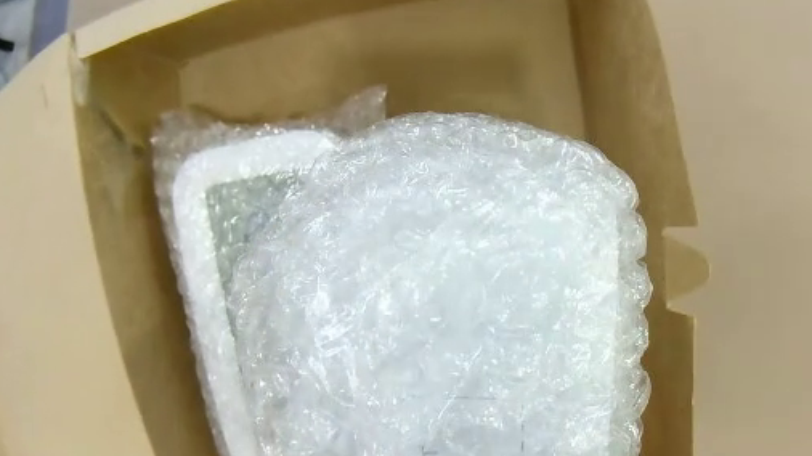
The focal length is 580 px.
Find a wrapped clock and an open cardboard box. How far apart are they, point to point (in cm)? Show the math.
Wrapped clock: at (467, 387), depth ≈ 11.0 cm
Open cardboard box: at (498, 0), depth ≈ 23.2 cm
Offset across the image ≈ 14.7 cm
Depth offset = 23.2 − 11.0 = 12.2 cm
Straight-line distance = √(offset across the image² + depth offset²) = √(14.7² + 12.2²) = 19.1 cm
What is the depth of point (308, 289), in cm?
11.6
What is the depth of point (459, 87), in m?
0.240
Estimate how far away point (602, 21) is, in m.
0.196
